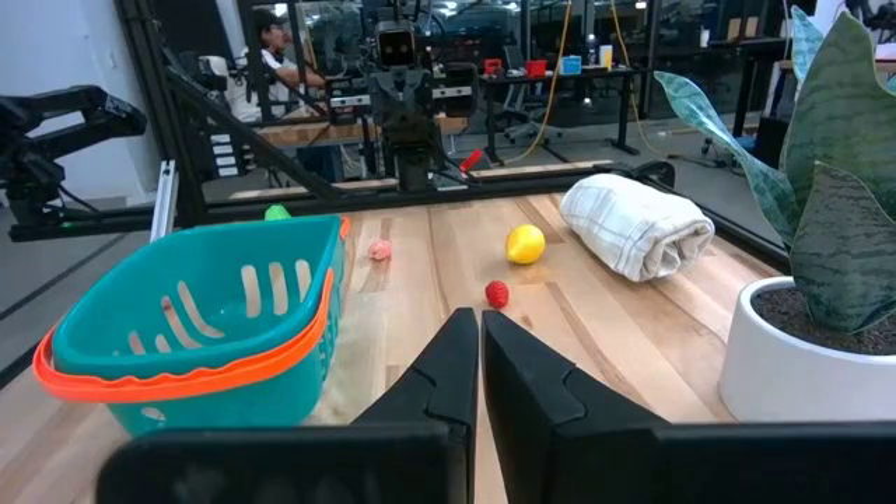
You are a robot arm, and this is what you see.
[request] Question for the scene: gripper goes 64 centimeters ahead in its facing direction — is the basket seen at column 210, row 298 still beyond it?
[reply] Nope
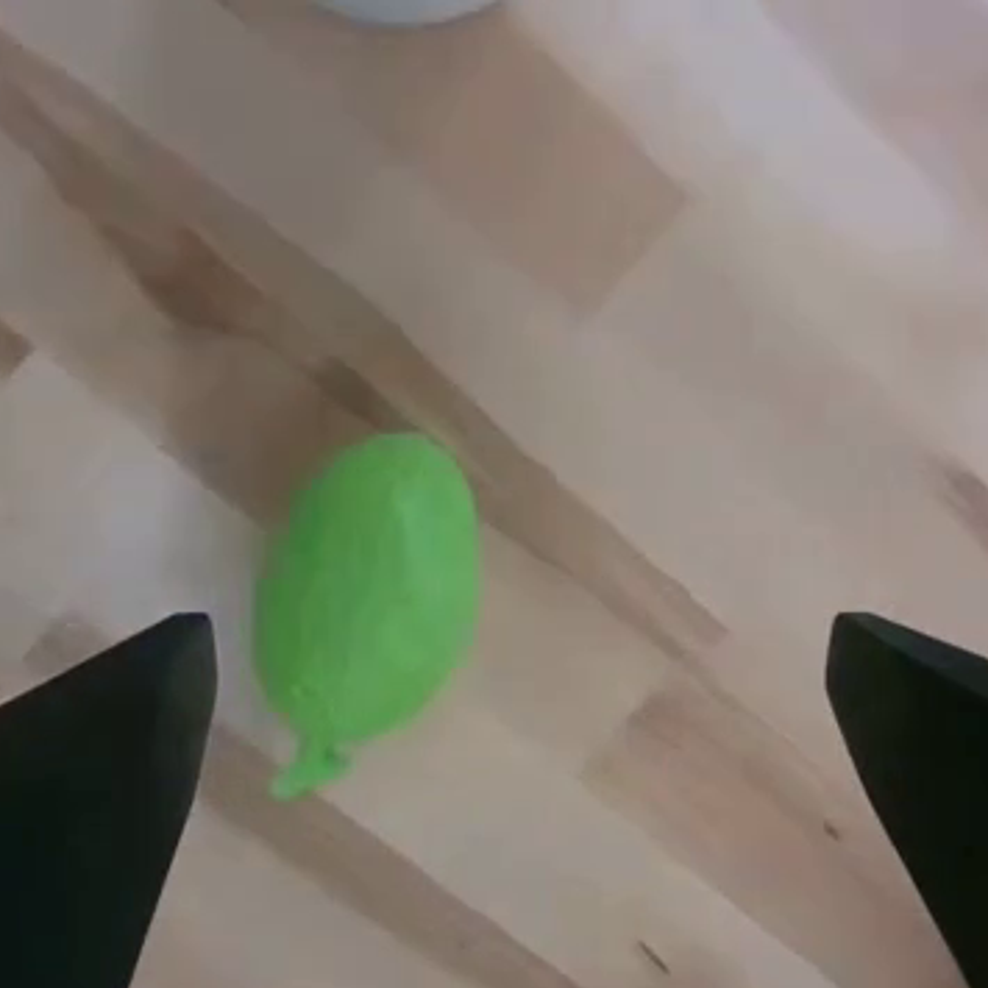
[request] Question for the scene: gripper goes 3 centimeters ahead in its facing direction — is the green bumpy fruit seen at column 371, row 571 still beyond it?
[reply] Yep
